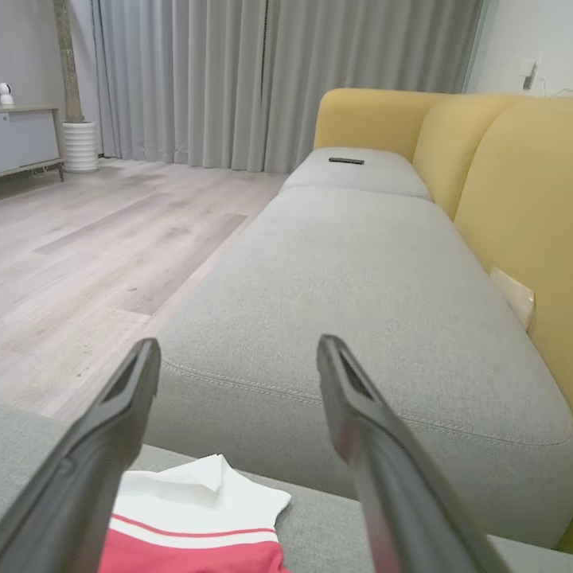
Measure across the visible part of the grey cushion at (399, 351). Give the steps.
Physical span: about 52.1 cm
Opposite edges: (188, 298), (560, 393)
Span in the image = sqrt((560 - 188)^2 + (393 - 298)^2) = 384 px
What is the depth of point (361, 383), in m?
0.090
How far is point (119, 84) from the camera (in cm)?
348.8
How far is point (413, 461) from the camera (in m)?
0.067
